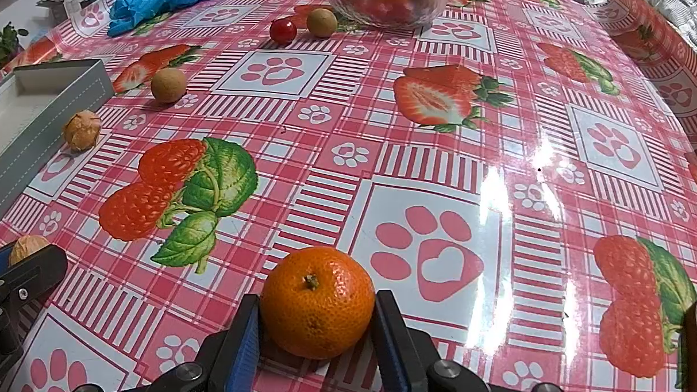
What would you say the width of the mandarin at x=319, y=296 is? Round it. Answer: 4 cm
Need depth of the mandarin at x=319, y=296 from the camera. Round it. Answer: 10 cm
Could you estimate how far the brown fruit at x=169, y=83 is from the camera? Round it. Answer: 22 cm
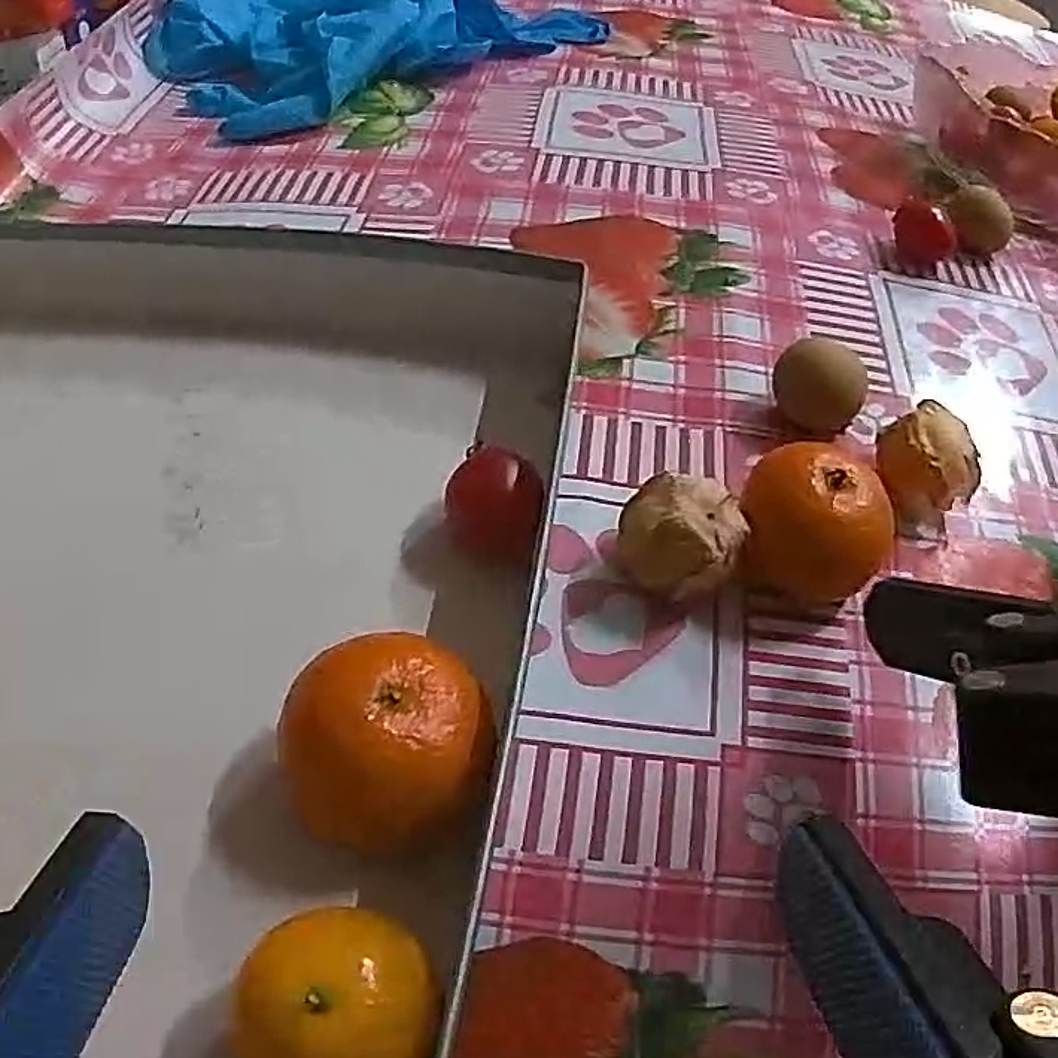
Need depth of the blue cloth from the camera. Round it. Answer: 36 cm
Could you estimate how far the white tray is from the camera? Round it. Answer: 22 cm
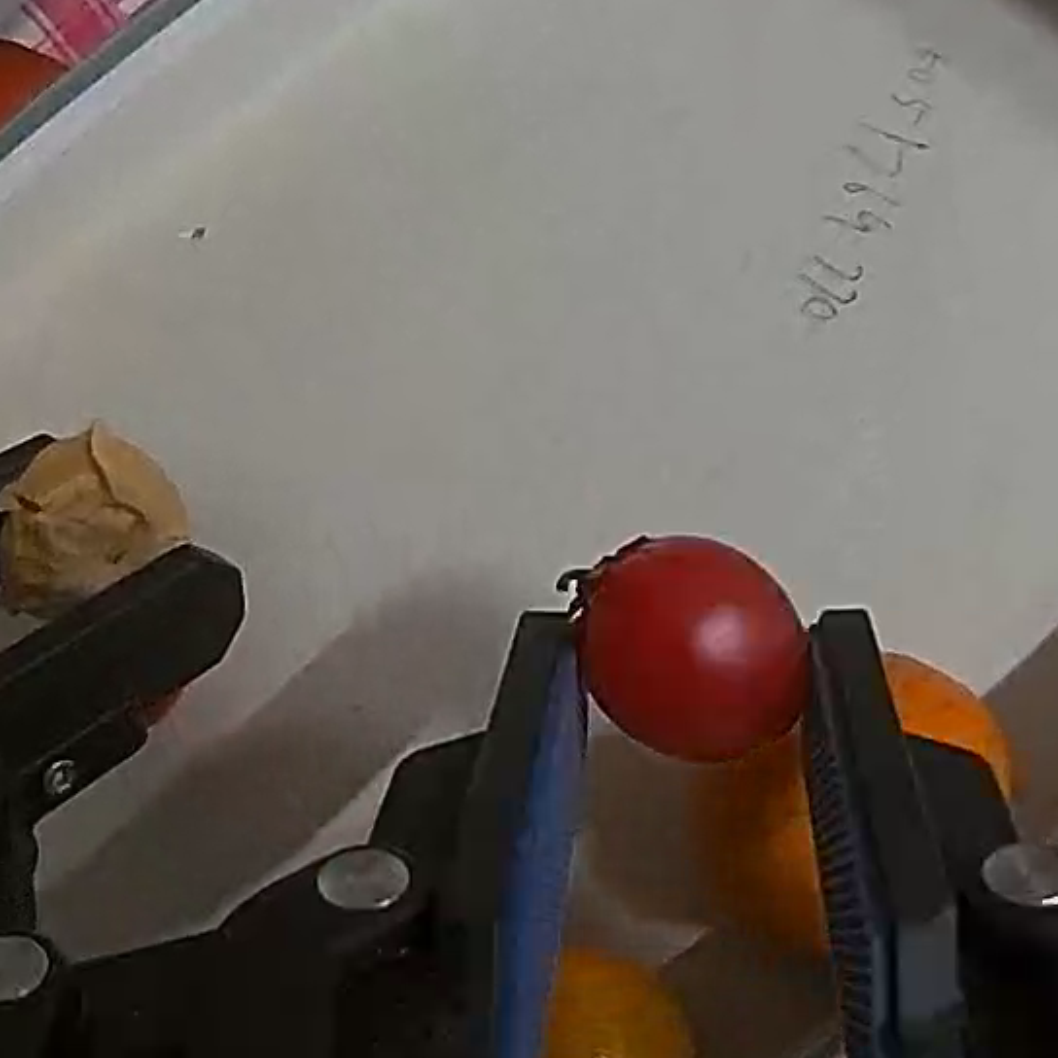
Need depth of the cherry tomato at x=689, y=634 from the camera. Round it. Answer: 11 cm
